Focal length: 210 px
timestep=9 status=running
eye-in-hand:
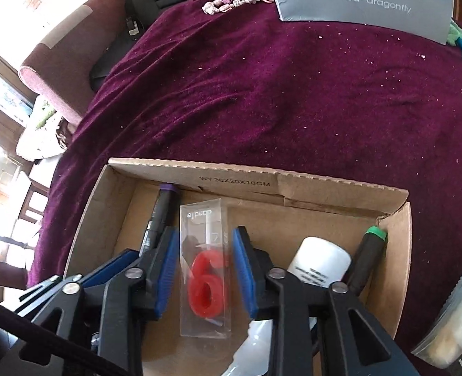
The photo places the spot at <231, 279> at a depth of 112 millimeters.
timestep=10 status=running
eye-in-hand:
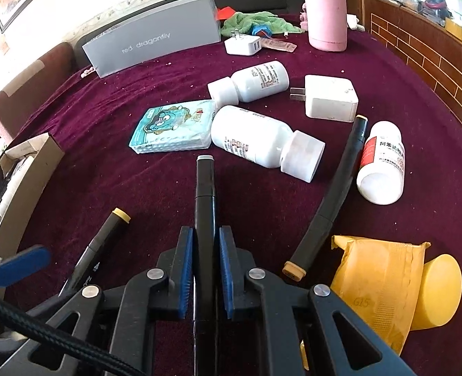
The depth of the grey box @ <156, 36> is 303 millimeters.
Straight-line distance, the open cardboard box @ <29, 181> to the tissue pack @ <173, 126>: 185 millimeters.
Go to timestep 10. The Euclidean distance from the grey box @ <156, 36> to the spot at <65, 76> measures 1488 millimeters.
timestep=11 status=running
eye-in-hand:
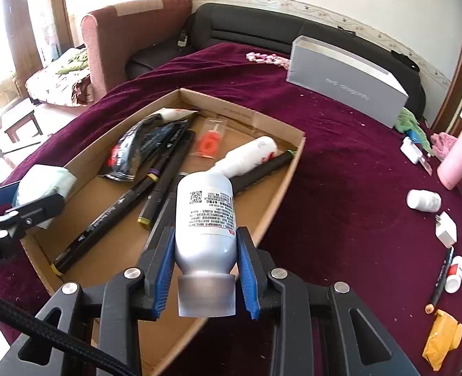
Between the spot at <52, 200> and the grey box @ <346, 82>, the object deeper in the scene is the grey box @ <346, 82>.
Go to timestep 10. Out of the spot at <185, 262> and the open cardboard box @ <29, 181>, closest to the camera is the spot at <185, 262>.
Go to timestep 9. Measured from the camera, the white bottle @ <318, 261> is 87 millimeters away.
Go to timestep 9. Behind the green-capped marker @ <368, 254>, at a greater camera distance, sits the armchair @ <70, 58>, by 616 millimeters.
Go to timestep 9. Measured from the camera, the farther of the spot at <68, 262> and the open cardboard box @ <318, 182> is the spot at <68, 262>.
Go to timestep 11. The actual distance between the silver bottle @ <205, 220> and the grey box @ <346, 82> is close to 437 millimeters.
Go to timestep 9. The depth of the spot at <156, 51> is 244 millimeters.
